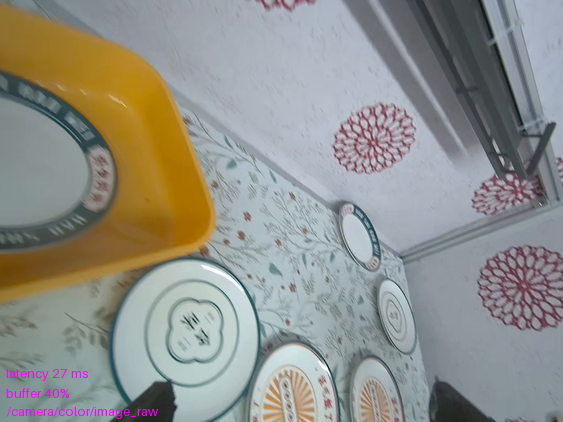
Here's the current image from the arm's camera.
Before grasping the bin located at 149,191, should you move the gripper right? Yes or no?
no

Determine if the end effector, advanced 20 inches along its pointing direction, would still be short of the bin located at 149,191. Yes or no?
no

